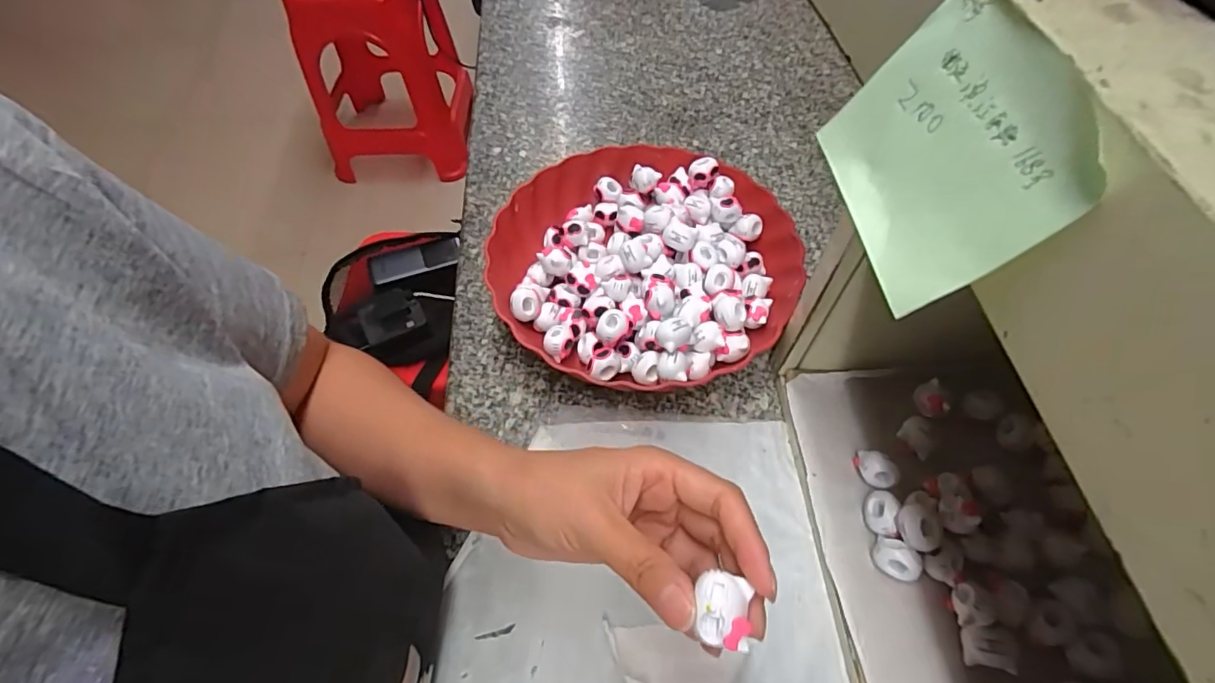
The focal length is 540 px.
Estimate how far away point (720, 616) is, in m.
0.191
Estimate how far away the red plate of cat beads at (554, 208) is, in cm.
43.6
